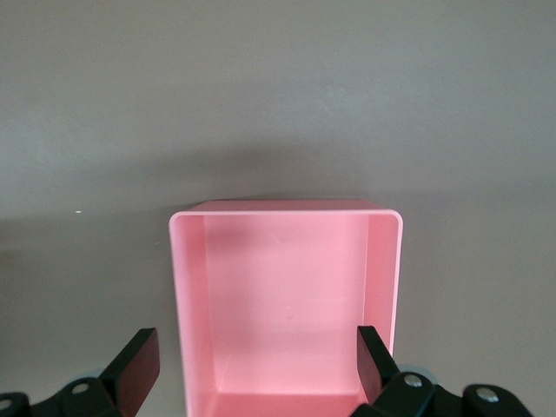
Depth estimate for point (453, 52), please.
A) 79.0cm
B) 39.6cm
B) 39.6cm
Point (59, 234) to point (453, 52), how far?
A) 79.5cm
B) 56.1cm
B) 56.1cm
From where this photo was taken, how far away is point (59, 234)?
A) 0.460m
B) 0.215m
A) 0.460m
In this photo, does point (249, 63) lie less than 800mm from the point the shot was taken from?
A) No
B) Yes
B) Yes
